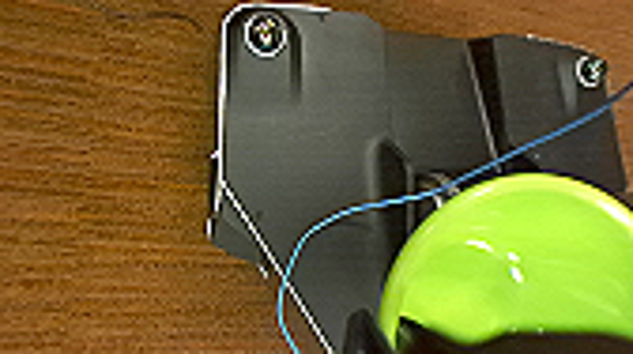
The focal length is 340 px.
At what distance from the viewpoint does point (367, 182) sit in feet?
1.439

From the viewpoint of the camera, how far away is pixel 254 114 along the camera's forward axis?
1.406 feet

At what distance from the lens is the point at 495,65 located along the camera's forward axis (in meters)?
0.544

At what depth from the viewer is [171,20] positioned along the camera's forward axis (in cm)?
57.9

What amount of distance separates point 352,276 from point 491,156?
0.304 metres

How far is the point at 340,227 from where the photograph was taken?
0.416 m

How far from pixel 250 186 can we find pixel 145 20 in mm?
407

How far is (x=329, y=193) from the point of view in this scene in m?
0.425

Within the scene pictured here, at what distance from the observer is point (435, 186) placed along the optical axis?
1.267 ft

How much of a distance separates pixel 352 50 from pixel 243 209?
10.49 inches

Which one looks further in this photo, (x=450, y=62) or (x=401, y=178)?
(x=450, y=62)

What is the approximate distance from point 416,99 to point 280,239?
0.309m

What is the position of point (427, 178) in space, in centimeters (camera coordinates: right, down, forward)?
(13.0, 0.2, 40.1)

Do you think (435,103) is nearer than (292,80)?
No

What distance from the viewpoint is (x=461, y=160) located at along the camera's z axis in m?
0.521

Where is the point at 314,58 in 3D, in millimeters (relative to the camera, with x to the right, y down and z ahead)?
(-2, -162, 464)

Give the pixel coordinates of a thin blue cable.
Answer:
(378, 205)
